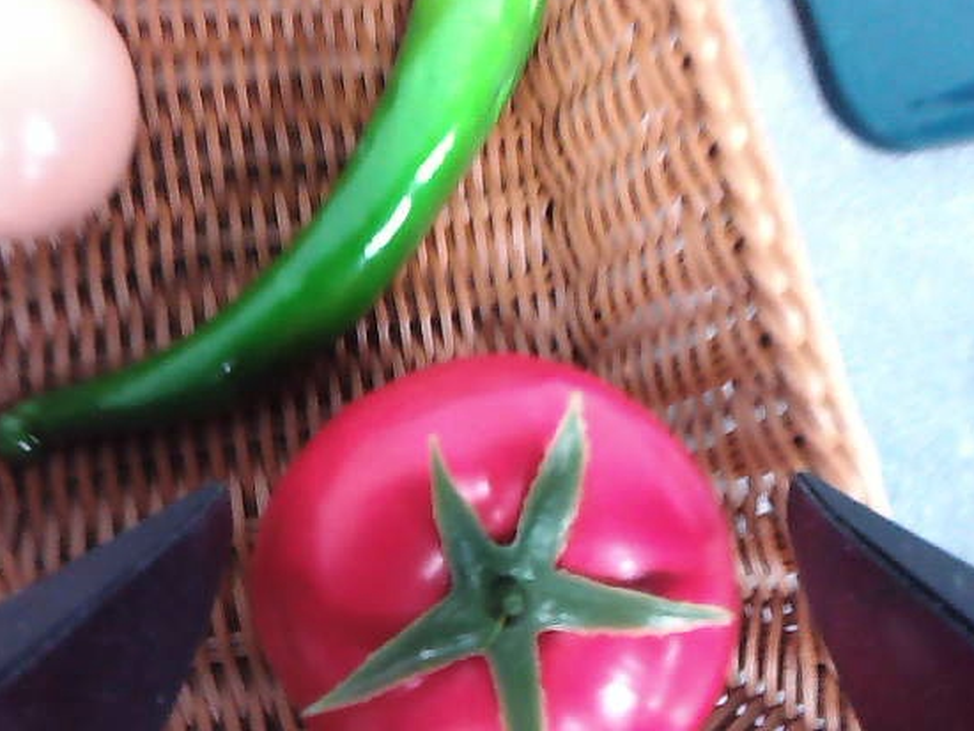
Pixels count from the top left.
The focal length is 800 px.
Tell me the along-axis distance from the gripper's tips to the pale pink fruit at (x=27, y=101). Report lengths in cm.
Looking down the gripper's axis, the fingertips are behind the pale pink fruit at (x=27, y=101) by 5.6 cm.
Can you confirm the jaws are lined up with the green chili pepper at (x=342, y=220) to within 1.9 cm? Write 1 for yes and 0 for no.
0
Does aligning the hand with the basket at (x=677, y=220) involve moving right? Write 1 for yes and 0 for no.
1
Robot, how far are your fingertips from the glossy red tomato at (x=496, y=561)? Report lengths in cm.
The straight-line distance between the gripper tips and the glossy red tomato at (x=496, y=561) is 1.0 cm.
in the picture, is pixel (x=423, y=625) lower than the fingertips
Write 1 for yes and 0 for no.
1.
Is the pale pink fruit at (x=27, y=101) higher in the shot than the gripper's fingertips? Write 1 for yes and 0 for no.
1.
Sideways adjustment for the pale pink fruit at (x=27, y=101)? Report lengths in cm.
In the left-right direction, the pale pink fruit at (x=27, y=101) is displaced from the claw by 9.5 cm to the left.
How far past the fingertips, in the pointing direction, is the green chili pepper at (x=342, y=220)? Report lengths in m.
The approach depth from the fingertips to the green chili pepper at (x=342, y=220) is about 0.066 m.
